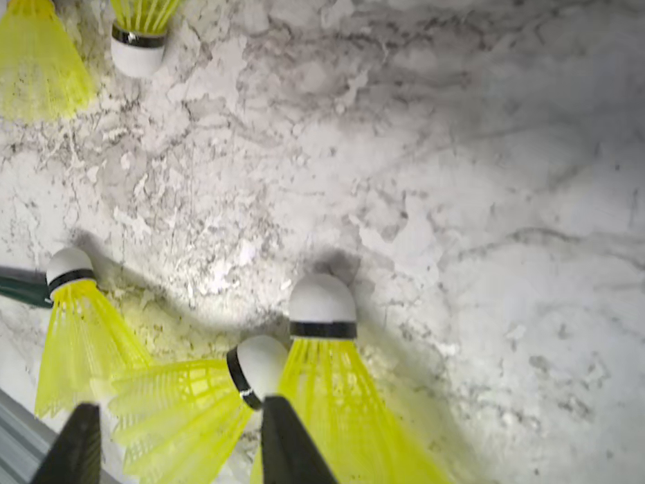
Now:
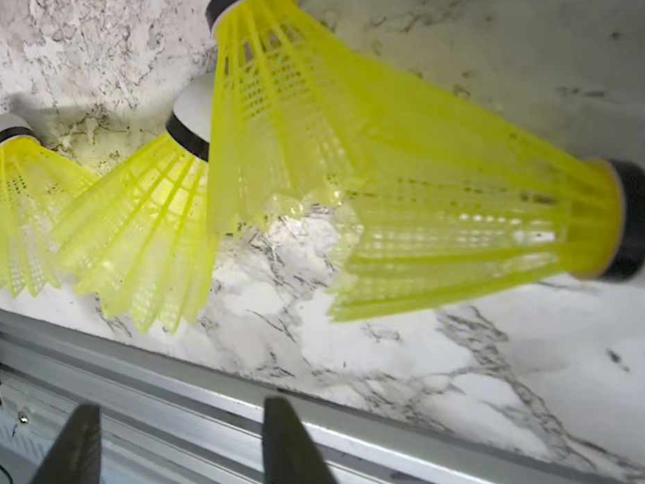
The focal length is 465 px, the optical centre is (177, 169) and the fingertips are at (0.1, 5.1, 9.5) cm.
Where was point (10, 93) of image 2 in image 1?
[83, 228]
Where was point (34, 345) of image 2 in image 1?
out of view
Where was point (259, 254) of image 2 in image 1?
[247, 462]
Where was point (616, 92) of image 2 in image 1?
out of view
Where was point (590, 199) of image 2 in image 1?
out of view
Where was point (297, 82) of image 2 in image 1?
[349, 419]
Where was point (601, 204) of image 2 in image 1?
out of view
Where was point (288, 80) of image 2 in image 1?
[343, 413]
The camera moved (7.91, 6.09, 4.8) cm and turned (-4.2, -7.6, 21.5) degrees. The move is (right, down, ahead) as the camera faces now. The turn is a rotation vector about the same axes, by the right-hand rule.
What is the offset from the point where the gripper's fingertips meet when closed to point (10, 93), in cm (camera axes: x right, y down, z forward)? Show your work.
In image 1: (83, 228)
Lens distortion: small
Corrected for the turn = (83, 228) rotated by (4.2, 7.6, -21.5) degrees = (166, 212)
Disparity in x = 166 − 10 = 156 px
Pixels from centre = 166 − 177 = -11 px
Depth = (focal length × move right − pixels from centre × move ahead) ÷ disparity = (465 × 7.91 − (-11) × 4.8) ÷ 156 = (3678.15 − (-52.8)) ÷ 156 = 3730.95 ÷ 156 = 23.9 cm
Right of the camera ≈ -8.6 cm
Down from the camera ≈ -3.7 cm
Offset = (right, down, depth) − fingertips = (-8.6, -3.7, 23.9) − (0.1, 5.1, 9.5) = (-8.7, -8.8, 14.4) cm
Between the fingers? no
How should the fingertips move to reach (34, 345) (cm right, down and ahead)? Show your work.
In image 1: out of view, so can't triangulate
Depth ≈ 31.6 cm
Right of the camera ≈ -9.7 cm
Down from the camera ≈ 11.2 cm
Offset = (right, down, depth) − fingertips = (-9.7, 11.2, 31.6) − (0.1, 5.1, 9.5) = (-9.8, 6.1, 22.1) cm
Between the fingers? no
